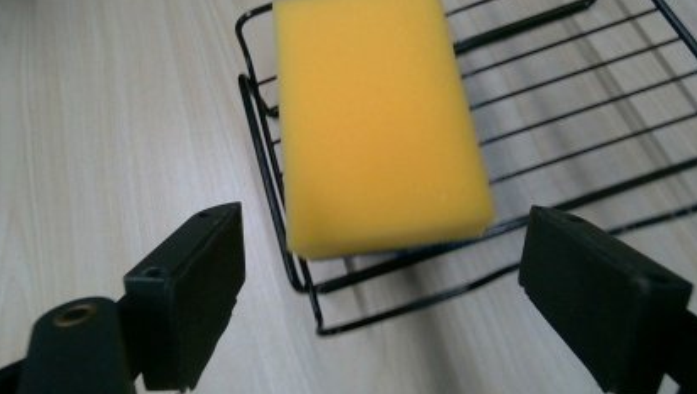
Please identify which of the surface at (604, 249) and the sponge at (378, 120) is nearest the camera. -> The surface at (604, 249) is the nearer one.
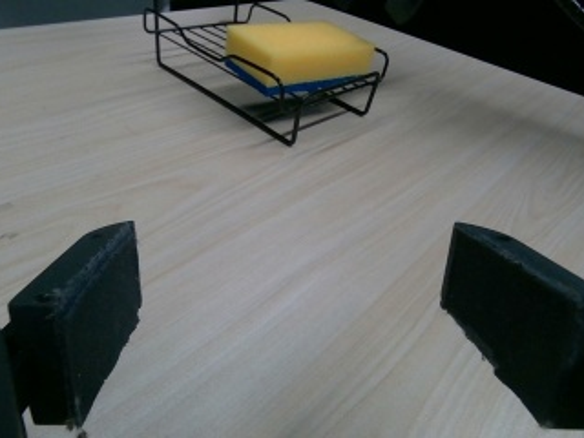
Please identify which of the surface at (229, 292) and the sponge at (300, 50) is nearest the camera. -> The surface at (229, 292) is the nearer one.
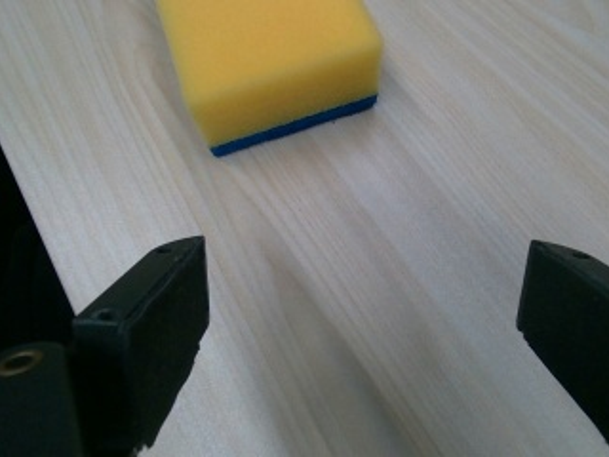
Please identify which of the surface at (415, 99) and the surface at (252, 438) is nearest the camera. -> The surface at (252, 438) is the nearer one.
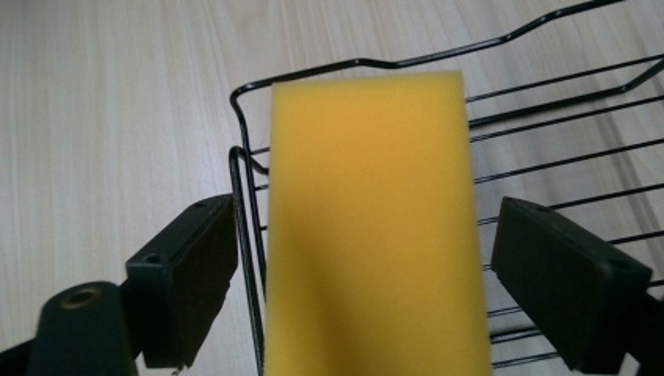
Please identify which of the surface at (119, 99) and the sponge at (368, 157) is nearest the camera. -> The sponge at (368, 157) is the nearer one.
